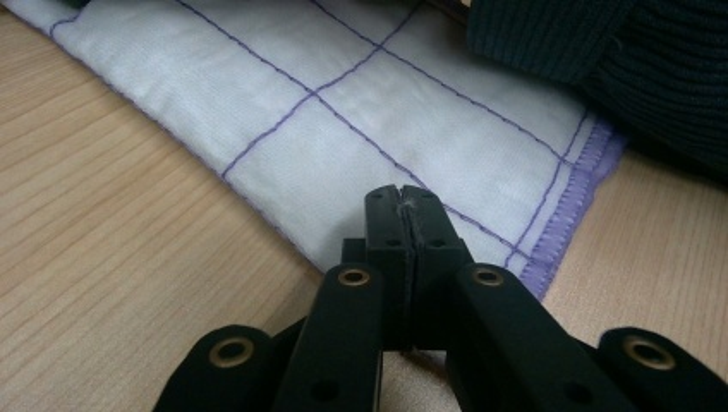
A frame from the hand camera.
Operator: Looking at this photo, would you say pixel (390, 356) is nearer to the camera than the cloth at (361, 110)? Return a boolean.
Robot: true
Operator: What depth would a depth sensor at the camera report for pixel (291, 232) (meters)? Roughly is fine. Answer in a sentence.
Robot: I'd estimate 0.11m.
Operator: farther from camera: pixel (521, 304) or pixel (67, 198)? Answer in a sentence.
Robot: It's pixel (67, 198).
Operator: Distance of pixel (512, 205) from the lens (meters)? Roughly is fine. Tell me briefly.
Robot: About 0.13m from the camera.
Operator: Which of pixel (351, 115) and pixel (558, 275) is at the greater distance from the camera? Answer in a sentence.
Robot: Pixel (351, 115), it's more distant.
